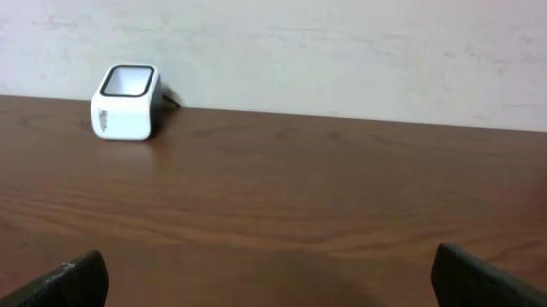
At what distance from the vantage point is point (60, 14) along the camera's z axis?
534 mm

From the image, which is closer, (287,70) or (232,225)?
(232,225)

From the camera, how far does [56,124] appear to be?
51.6cm

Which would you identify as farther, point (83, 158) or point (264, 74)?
point (264, 74)

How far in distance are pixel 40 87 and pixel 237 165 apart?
0.453 m

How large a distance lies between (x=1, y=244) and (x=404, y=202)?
43.2 centimetres

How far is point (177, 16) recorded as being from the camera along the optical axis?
528 millimetres

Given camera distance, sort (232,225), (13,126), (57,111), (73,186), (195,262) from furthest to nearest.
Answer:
(57,111)
(13,126)
(73,186)
(232,225)
(195,262)

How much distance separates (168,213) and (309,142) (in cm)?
25.0

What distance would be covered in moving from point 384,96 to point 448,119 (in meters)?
0.129

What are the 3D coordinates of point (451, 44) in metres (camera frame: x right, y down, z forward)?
(0.290, -0.178, 0.532)

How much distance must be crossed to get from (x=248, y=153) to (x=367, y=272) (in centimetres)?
24.3

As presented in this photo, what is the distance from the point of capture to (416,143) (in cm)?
52.7

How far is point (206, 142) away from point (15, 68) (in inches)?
16.39

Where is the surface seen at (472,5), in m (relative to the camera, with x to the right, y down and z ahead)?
(0.307, -0.228, 0.503)

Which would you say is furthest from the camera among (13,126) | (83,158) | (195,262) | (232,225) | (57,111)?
(57,111)

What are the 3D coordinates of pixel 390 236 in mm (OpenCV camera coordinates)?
(122, 87, 336)

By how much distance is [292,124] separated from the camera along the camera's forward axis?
560 mm

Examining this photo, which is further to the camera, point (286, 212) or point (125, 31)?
point (125, 31)

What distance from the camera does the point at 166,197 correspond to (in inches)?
14.64

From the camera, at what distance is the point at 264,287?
10.72 inches

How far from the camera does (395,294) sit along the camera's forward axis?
0.900 ft

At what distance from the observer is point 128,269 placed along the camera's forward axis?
280 millimetres
